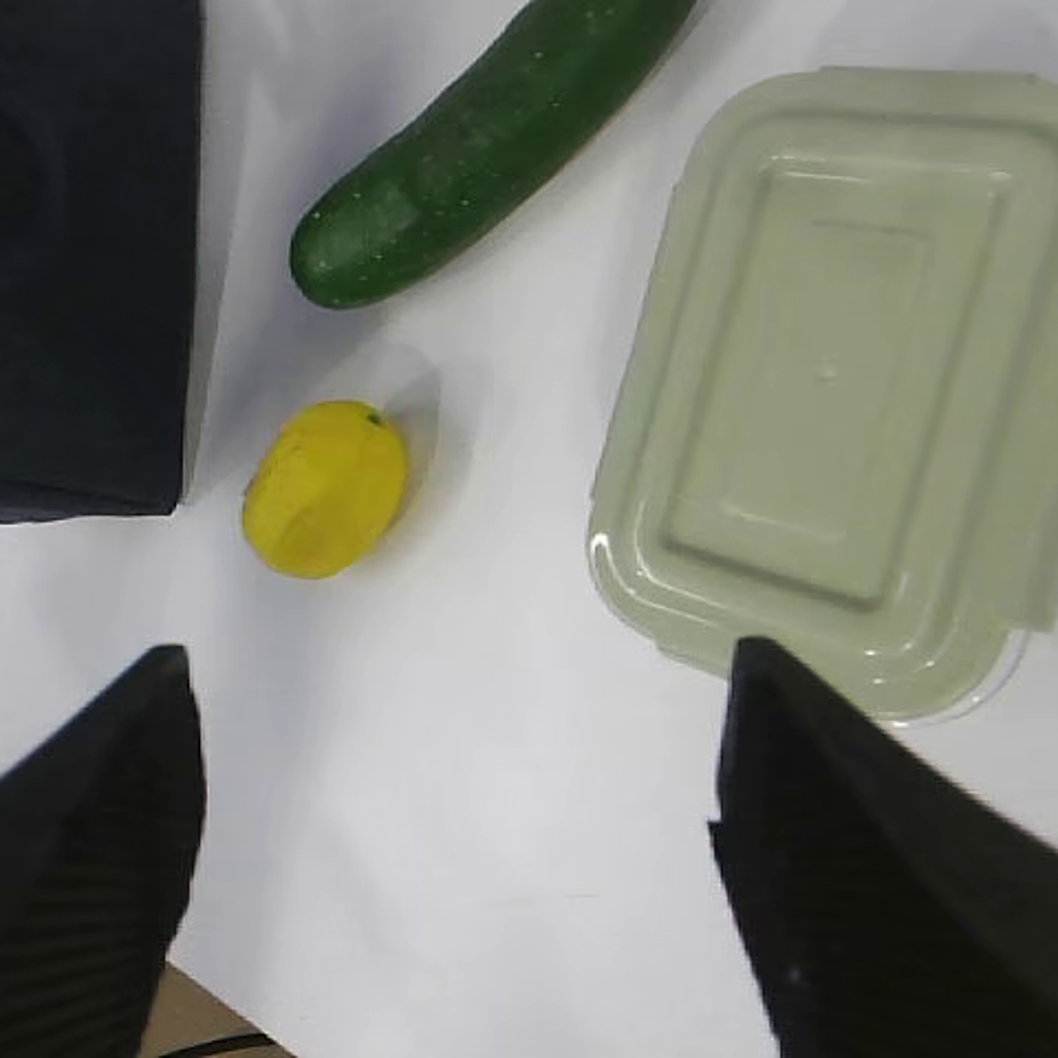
Can you tell me if the lemon is narrow enough for a gripper that opens to 0.03 meters? Format: JSON

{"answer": false}

Horizontal position check: is the cucumber right or left of the lemon in the image? Format: JSON

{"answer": "right"}

Please state whether the lemon is down or up from the cucumber in the image frame. Format: JSON

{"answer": "down"}

